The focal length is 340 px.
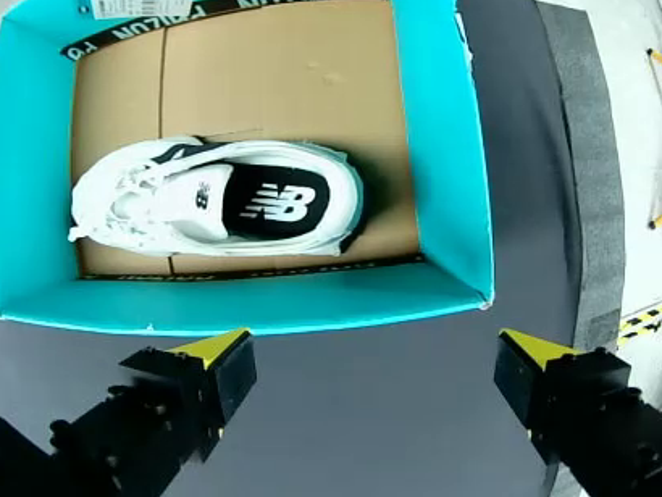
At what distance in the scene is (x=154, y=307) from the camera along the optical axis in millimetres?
218

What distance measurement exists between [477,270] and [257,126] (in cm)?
23.8

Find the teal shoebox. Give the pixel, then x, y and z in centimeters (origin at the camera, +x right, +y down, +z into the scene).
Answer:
[441, 136], at (7.5, -7.6, 21.3)

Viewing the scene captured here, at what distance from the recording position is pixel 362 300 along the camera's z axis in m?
0.20

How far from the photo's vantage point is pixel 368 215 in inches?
12.40

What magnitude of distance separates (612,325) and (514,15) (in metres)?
0.43

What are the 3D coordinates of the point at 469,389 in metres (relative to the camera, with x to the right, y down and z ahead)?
(0.152, 0.167, 0.343)

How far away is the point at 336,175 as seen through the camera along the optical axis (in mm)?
211

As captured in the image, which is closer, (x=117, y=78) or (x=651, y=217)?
(x=117, y=78)

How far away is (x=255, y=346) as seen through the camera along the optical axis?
339 millimetres

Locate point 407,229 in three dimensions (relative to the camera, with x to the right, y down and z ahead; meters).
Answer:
(0.072, -0.017, 0.315)

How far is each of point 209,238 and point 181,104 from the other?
0.557 feet

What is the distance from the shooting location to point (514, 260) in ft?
1.06

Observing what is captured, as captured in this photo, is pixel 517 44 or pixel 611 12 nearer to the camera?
pixel 517 44

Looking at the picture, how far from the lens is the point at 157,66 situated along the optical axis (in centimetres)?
29.8

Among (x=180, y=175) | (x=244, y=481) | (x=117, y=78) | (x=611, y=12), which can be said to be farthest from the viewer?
(x=611, y=12)

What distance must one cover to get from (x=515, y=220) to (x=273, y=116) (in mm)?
269

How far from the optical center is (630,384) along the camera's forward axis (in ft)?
3.81
